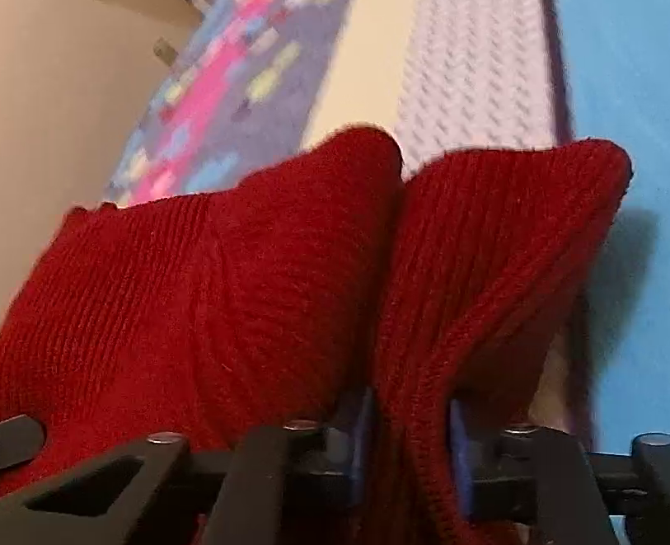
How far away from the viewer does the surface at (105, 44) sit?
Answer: Approximately 184 cm.
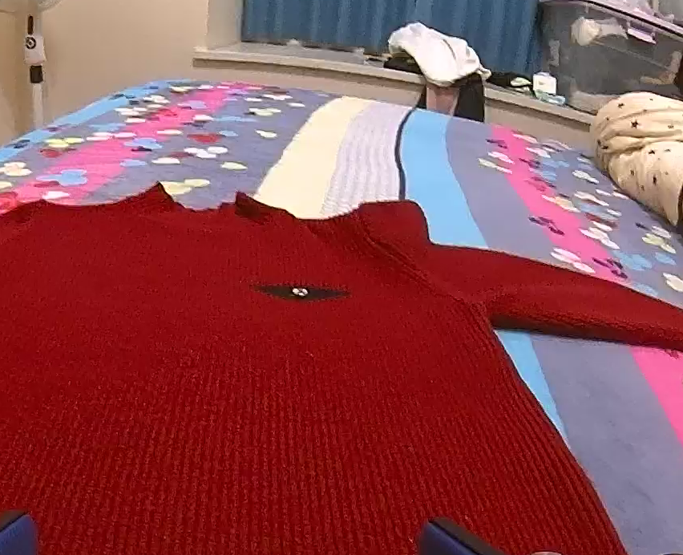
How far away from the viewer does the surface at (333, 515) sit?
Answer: Approximately 28 cm.
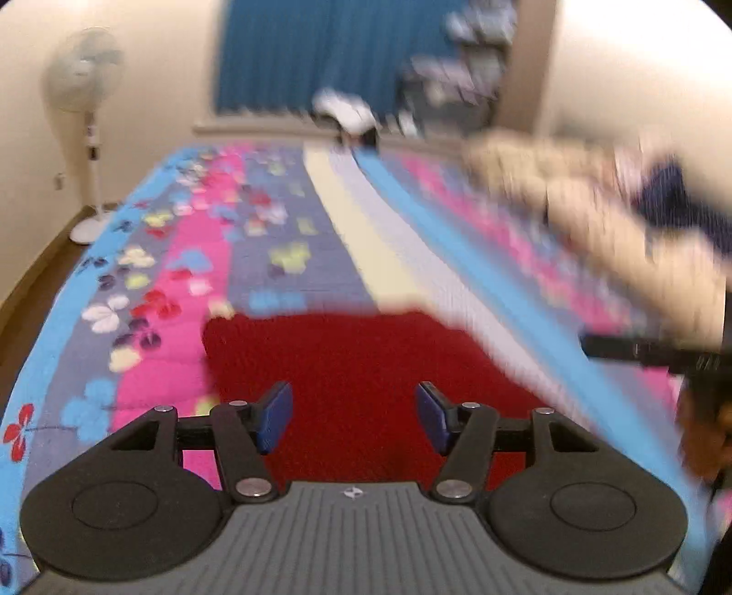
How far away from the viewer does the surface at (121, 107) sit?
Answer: Approximately 124 cm.
